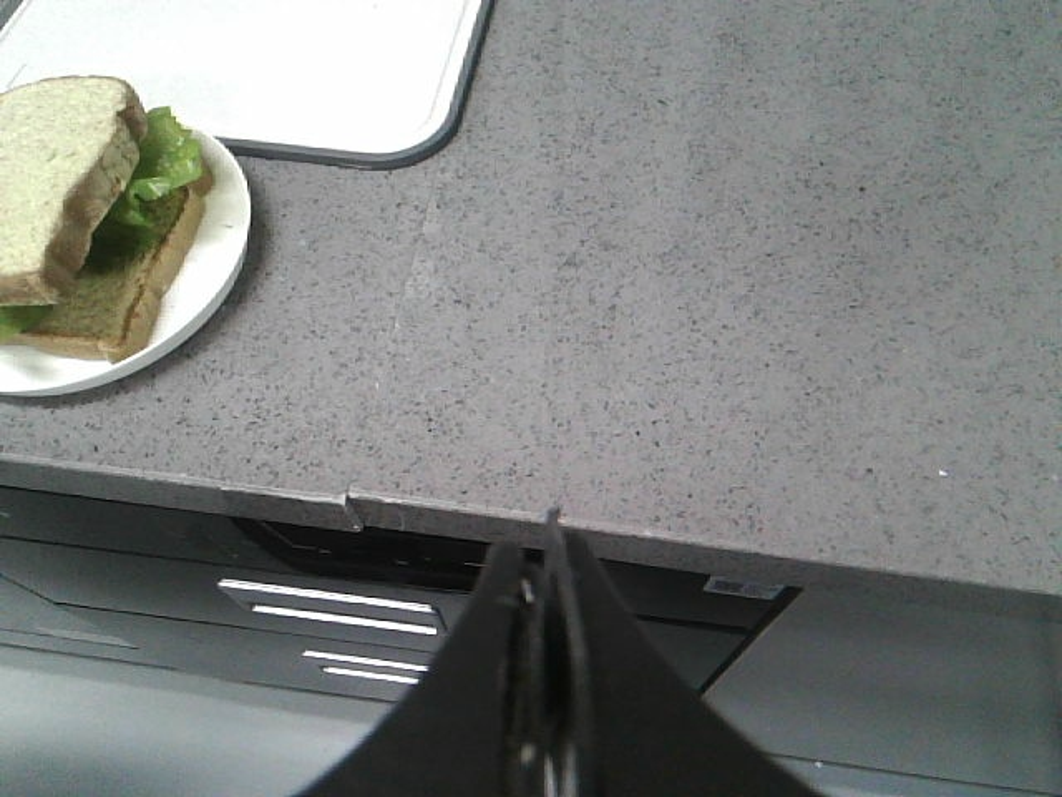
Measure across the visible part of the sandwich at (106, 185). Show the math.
Actual size ~ 14.3 cm
Edges: (106, 77), (106, 357)
Size in pixels = 357 - 77 = 280 px
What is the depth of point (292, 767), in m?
1.06
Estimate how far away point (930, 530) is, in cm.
35.2
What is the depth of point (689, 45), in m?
0.52
